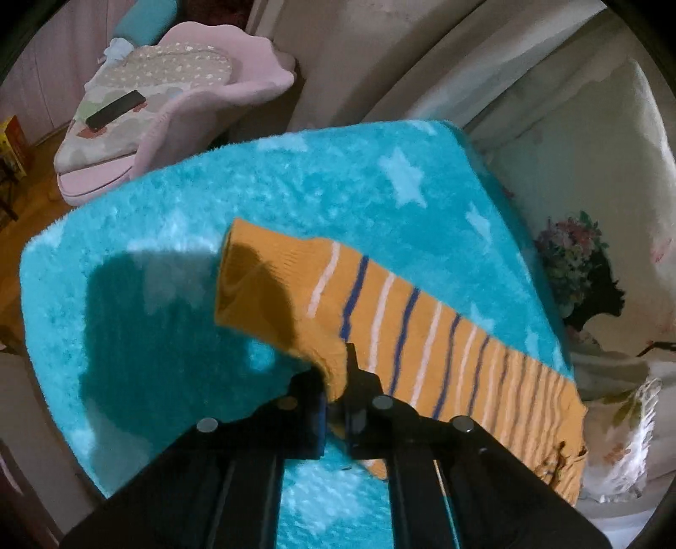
How far does the camera sit from the spot at pixel (392, 171)? I need it in inches. Leave out the unit.
=> 7.2
Depth of the spot at pixel (281, 401) from the viewer? I need it in inches. Leave out the unit.
=> 3.1
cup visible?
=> no
Where in the image do you see any blanket, and how far from the camera (in inches)? If something is missing from the image, reply 'NOT_FOUND'.
=> (140, 330), 3.7 inches
